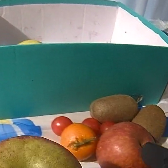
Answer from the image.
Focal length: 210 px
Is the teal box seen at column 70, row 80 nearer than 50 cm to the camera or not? yes
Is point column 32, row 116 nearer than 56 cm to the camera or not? yes
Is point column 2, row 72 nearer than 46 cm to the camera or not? yes
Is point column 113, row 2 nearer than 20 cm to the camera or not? no
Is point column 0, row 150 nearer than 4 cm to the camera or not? no
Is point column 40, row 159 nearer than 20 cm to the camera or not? yes
